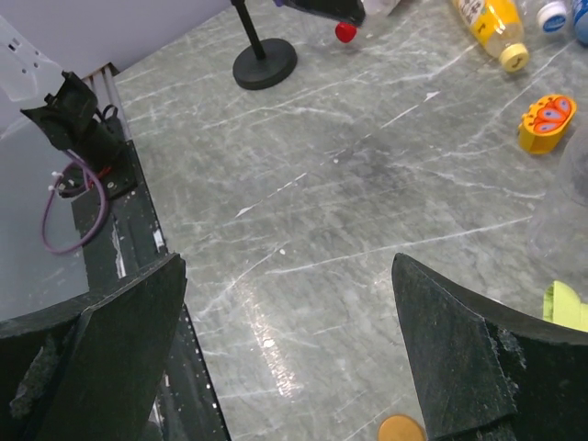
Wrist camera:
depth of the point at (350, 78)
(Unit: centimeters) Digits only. 55.3
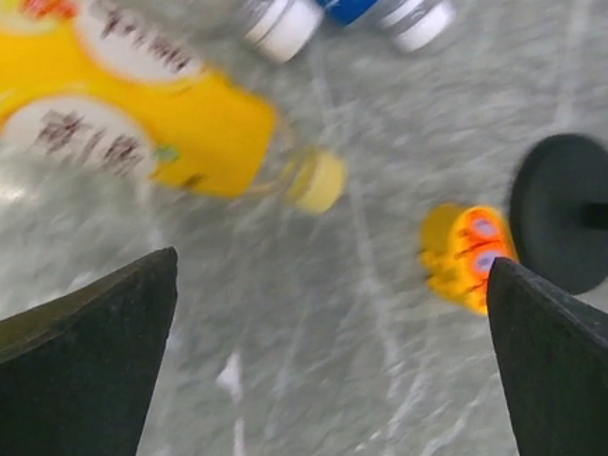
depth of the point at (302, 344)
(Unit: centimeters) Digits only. 29.7
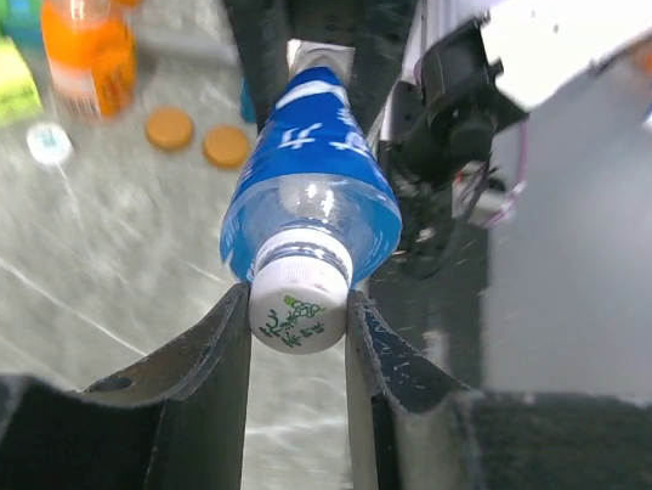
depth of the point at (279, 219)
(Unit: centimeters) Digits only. 15.0
